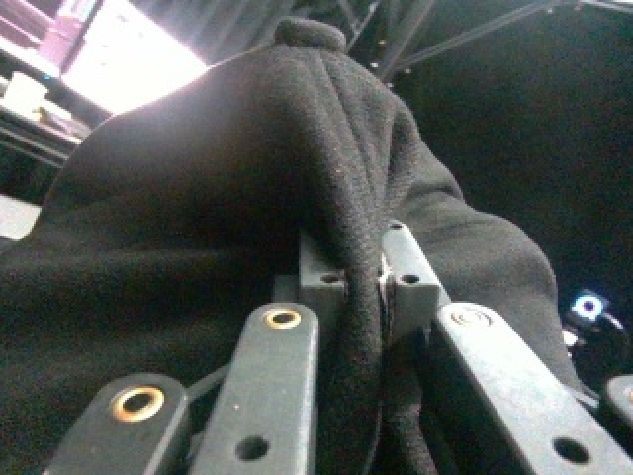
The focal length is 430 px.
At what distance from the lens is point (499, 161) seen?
1839mm

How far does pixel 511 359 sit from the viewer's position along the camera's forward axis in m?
0.064

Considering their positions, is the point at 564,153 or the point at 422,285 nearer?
the point at 422,285

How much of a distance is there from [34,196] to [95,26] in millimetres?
780

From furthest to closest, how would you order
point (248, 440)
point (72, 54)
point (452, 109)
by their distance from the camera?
point (452, 109) → point (72, 54) → point (248, 440)

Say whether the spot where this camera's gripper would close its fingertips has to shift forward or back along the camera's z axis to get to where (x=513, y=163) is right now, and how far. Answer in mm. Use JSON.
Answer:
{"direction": "forward", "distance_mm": 1687}

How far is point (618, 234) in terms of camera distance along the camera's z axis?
1.523m

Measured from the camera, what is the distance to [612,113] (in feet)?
5.393

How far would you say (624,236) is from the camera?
1511 millimetres

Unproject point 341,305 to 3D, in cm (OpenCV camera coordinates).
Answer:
(0.5, 1.3, 8.3)

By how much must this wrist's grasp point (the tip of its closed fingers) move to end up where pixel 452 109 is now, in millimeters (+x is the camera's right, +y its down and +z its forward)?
(629, -608, 1912)

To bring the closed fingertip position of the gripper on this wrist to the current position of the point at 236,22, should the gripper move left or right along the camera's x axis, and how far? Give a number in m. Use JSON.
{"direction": "left", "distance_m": 0.345}

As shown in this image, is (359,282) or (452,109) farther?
(452,109)

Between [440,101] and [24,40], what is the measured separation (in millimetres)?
1694

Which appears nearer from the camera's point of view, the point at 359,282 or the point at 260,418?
the point at 260,418

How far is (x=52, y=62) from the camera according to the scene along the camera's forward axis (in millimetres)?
1432

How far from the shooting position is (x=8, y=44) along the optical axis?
133.9 centimetres

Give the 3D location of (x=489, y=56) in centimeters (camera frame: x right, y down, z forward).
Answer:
(80.5, -84.3, 199.9)

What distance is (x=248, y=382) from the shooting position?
60mm

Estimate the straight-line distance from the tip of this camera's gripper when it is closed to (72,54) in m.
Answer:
1.712

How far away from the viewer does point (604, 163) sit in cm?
161.3

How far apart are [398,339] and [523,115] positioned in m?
2.029

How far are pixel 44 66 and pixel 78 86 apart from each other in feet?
0.385

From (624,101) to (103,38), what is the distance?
1.935 m

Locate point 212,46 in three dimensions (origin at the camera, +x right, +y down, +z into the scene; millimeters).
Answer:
(-431, -793, 1773)

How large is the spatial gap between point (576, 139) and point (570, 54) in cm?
39.5

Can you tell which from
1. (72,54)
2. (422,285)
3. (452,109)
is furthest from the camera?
(452,109)
